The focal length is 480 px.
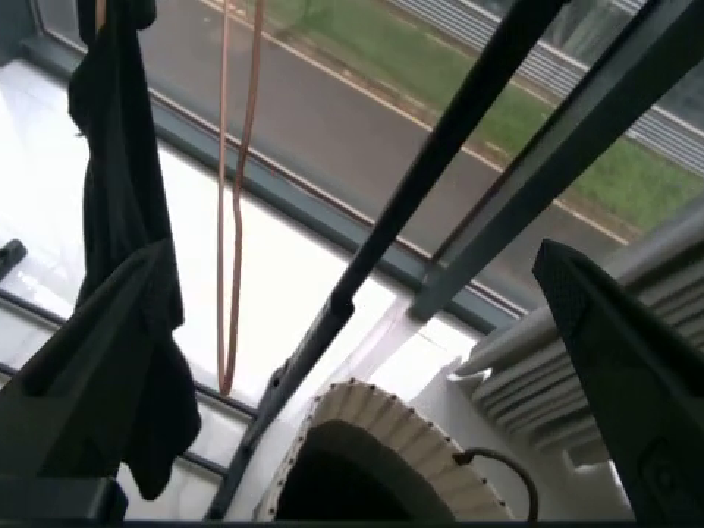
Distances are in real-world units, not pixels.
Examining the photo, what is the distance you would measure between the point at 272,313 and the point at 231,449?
35.5 centimetres

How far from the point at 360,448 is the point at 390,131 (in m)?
0.751

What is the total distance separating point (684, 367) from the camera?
0.442ft

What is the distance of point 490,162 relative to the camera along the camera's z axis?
1173 mm

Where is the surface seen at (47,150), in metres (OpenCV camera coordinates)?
(-0.854, -0.319, 1.262)

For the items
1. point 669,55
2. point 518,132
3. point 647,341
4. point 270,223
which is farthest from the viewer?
point 270,223

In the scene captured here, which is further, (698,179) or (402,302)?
(402,302)

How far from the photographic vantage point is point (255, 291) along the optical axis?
126.7 centimetres

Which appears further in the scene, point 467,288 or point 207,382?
point 467,288

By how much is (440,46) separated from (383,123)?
0.243m

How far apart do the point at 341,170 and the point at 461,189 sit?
0.337m

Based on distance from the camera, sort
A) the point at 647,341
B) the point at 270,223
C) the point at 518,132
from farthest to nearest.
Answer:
the point at 270,223, the point at 518,132, the point at 647,341

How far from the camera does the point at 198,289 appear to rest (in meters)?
1.214

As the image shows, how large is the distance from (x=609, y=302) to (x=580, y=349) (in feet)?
0.070

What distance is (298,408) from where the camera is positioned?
1.165 metres

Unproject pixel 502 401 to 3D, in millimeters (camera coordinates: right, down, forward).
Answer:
(388, 356, 1261)

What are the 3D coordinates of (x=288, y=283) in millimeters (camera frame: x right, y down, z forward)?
(-178, 55, 1309)

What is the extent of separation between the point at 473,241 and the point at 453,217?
202mm

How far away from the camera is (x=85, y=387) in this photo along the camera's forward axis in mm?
119

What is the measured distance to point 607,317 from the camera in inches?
6.12

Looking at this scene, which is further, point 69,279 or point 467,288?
point 467,288

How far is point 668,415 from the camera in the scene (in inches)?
4.96

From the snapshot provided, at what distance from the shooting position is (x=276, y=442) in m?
1.110
